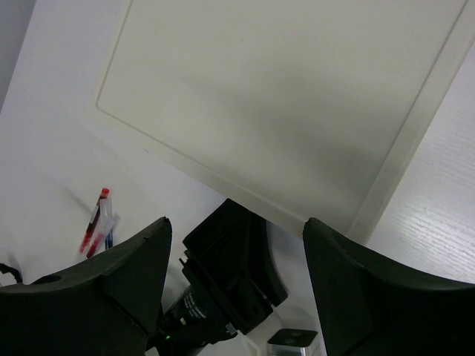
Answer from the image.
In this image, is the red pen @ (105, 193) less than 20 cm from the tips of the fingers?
No.

